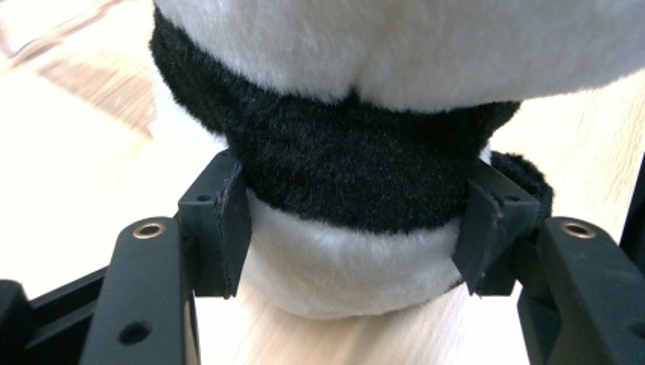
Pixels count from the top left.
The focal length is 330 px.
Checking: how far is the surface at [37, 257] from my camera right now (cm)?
18.0
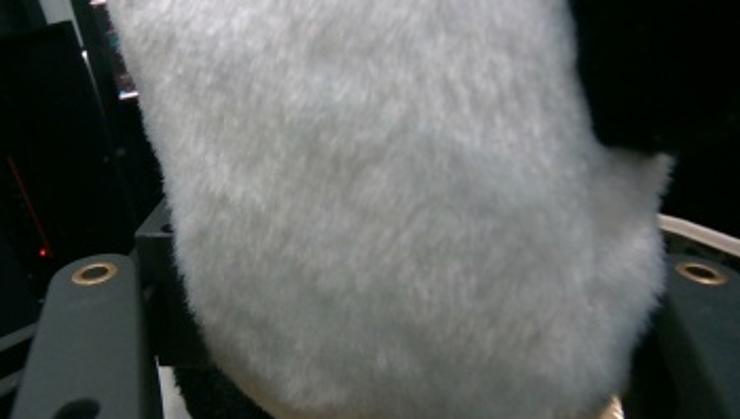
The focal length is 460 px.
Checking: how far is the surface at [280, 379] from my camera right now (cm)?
6.4
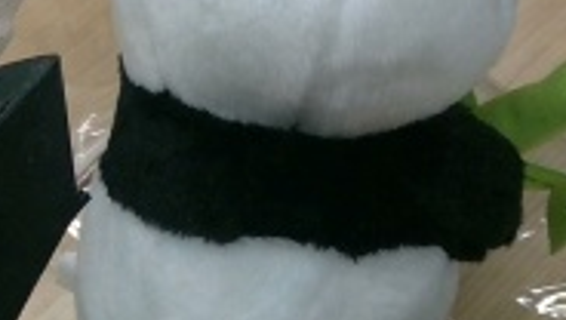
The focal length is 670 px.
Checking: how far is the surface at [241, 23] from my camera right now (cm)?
12.1
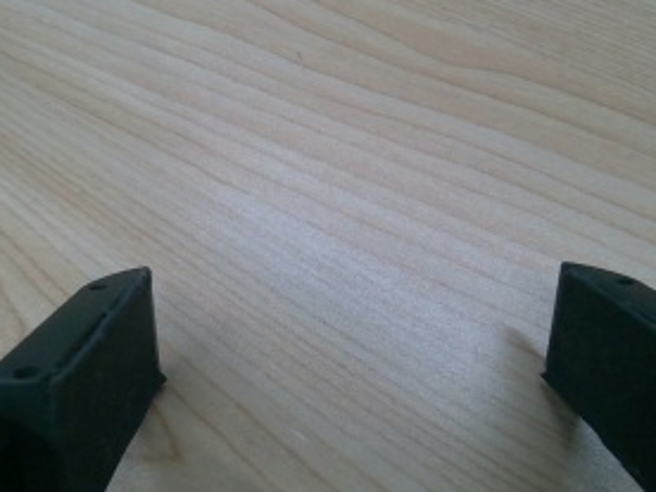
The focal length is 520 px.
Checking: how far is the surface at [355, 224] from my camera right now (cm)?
12.4
